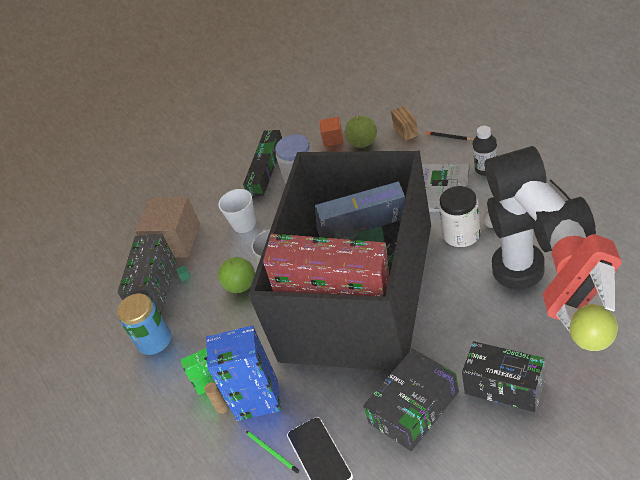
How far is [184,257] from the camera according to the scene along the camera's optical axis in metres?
1.828

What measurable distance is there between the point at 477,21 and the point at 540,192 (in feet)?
3.313

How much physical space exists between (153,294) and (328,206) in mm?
455

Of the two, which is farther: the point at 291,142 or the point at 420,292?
the point at 291,142

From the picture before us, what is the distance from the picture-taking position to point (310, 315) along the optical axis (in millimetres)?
1421

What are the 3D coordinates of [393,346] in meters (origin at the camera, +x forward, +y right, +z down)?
(1.439, 0.134, 0.195)

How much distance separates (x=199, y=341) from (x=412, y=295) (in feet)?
1.508

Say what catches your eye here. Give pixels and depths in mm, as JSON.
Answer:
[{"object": "jar", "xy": [144, 324], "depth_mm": 1578}, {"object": "phone", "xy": [318, 452], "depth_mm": 1410}]

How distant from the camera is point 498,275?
1.569 meters

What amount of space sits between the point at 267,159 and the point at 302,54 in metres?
0.497

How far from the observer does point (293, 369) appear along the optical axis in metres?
1.553

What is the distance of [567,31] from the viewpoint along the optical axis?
210.4 centimetres

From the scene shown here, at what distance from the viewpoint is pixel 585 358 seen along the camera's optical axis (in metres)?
1.435

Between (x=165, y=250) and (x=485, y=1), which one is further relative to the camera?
(x=485, y=1)

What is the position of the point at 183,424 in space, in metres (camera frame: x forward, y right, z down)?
(1.520, -0.264, 0.356)

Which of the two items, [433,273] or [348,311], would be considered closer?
[348,311]

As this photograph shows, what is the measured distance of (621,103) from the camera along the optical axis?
73.68 inches

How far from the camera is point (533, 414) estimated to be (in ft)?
4.536
